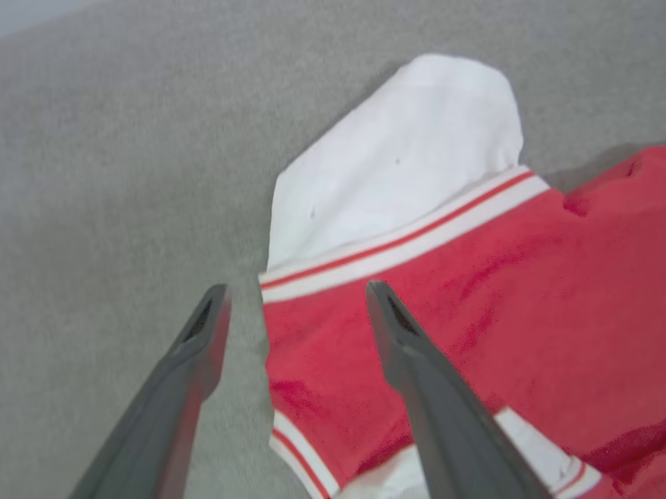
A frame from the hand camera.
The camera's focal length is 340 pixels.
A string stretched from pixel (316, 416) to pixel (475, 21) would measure 29.8cm.
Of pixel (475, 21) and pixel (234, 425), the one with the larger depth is pixel (475, 21).
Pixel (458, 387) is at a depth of 7.0cm.
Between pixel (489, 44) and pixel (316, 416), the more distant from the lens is pixel (489, 44).
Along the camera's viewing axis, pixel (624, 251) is 22.6cm out.
